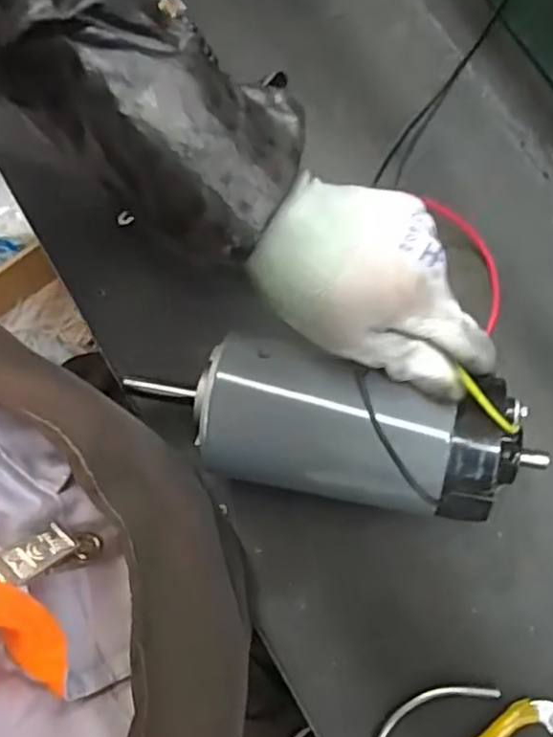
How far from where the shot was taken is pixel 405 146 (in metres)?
0.451

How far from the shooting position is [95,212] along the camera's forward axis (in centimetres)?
46.6

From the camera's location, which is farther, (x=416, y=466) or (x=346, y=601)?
(x=346, y=601)

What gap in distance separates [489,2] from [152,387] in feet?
1.121

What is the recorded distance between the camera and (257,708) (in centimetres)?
40.2

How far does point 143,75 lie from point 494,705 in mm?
358

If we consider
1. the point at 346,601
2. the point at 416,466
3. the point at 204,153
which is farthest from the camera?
the point at 346,601

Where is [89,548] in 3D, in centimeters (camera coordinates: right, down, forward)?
(-6.0, 6.0, 22.5)

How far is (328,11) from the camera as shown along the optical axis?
0.481 m

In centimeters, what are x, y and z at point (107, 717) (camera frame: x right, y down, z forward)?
(-5.2, 11.1, 21.2)

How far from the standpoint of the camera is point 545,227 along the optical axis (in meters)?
0.416

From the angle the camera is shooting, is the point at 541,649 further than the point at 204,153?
Yes

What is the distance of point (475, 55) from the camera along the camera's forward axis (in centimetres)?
45.6

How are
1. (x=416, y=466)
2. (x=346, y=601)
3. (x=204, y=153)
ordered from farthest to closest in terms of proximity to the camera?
(x=346, y=601) → (x=416, y=466) → (x=204, y=153)

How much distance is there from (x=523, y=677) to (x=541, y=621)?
0.032m

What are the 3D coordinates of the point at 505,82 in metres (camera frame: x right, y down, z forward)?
(0.155, -0.189, 0.450)

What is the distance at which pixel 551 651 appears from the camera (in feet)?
1.156

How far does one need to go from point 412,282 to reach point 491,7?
10.96 inches

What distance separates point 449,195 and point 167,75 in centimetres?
20.7

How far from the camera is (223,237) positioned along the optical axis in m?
0.306

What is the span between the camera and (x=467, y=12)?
46.5 cm

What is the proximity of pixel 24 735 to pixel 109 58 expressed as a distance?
250 mm
